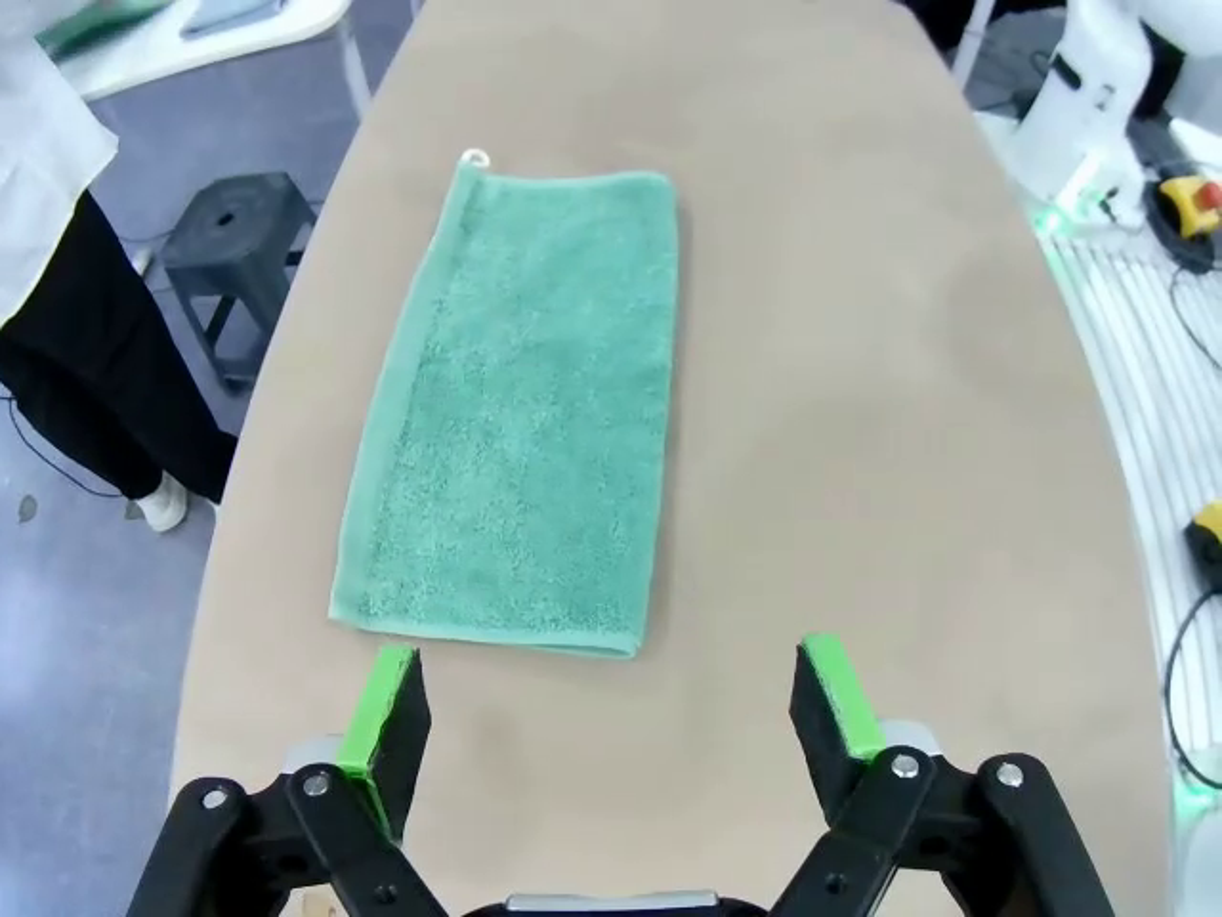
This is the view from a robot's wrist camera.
<question>Is the towel at pixel [503, 514] wider than 40 centimeters in width? True or false?</question>
<answer>False.</answer>
<question>Left or right: which way does the towel at pixel [503, 514] travel to reach the grey stool at pixel [226, 253] in this shot?</question>
<answer>Left.</answer>
<question>Tell me whether the grey stool at pixel [226, 253] has to head closer to the camera or farther from the camera to reach the towel at pixel [503, 514].</question>
<answer>Closer.</answer>
<question>Say whether the grey stool at pixel [226, 253] appears up or down from the towel at pixel [503, 514] in the image.</question>
<answer>Up.</answer>
